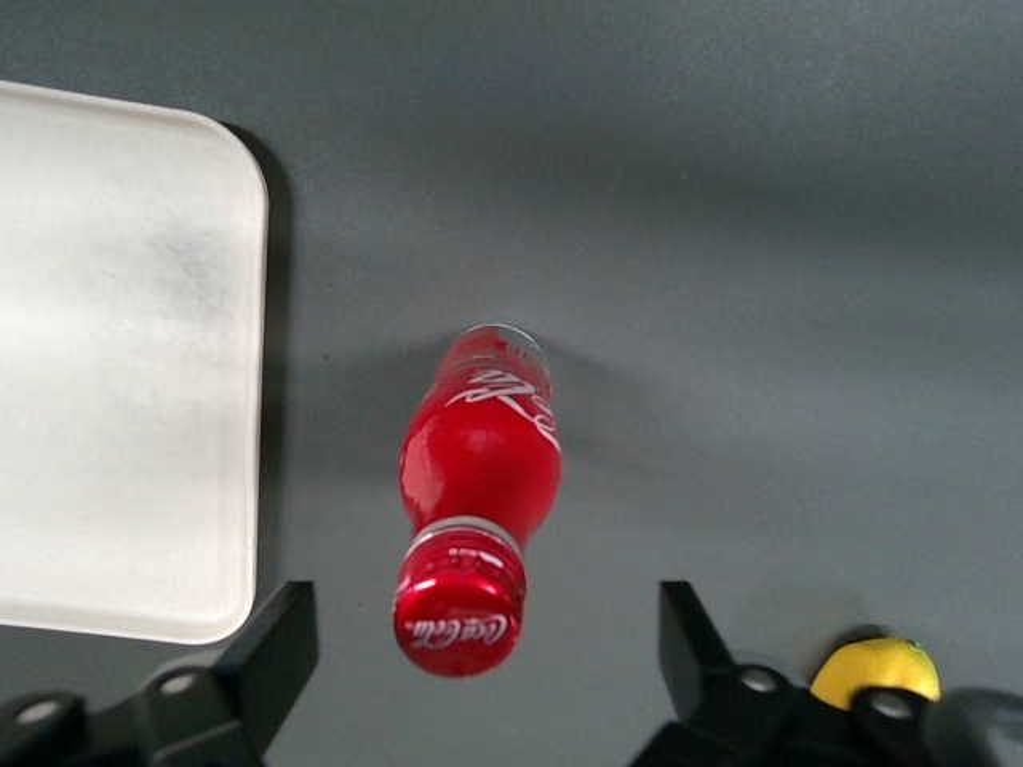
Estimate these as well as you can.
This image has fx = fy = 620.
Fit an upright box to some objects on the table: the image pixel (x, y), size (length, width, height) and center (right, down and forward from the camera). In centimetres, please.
red Coca-Cola bottle: [481, 454], [4.3, 3.9, 18.2], [-0.8, 1.2, 20.7] cm

